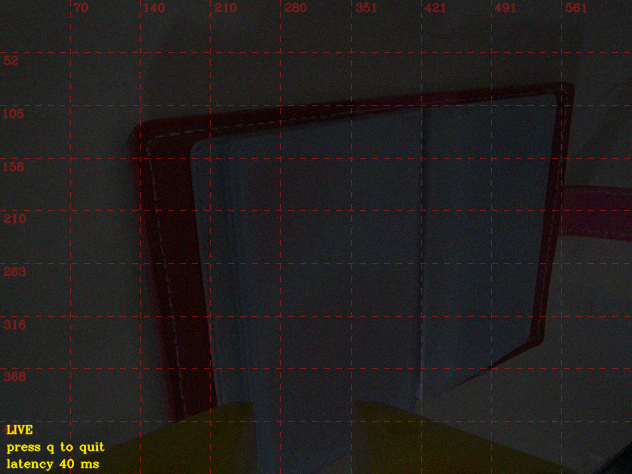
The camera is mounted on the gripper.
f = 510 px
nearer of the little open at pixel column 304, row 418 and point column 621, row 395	The little open at pixel column 304, row 418
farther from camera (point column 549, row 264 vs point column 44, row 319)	Point column 549, row 264
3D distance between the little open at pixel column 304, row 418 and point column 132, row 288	6.0 cm
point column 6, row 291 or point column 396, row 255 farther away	Point column 396, row 255
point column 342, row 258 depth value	13.2 cm
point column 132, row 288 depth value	10.7 cm
